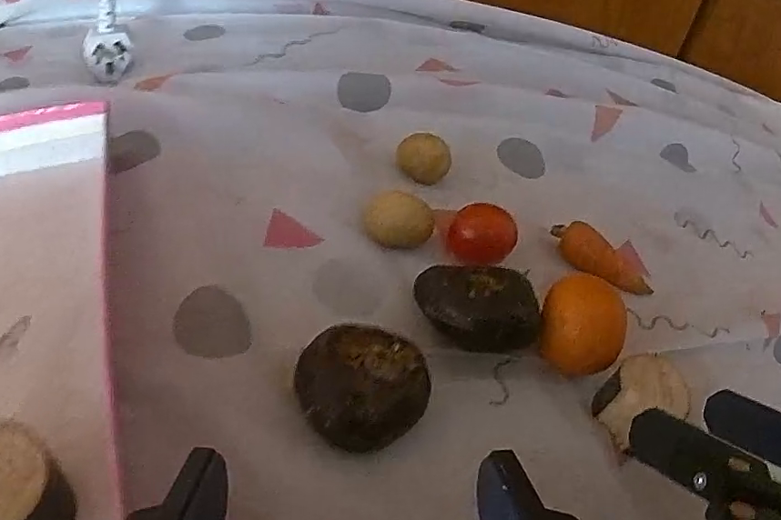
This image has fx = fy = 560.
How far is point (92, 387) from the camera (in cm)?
17.1
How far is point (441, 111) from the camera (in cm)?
31.1
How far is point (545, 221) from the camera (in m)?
0.278
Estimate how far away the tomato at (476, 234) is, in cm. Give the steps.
Physical size: about 3.3 cm
Edge pixels: (442, 234), (518, 234)
Apparent size = 518 - 442 = 76 px
Distance from the camera = focal length * physical size / apparent size = 560 * 3.3 / 76 = 24.3 cm
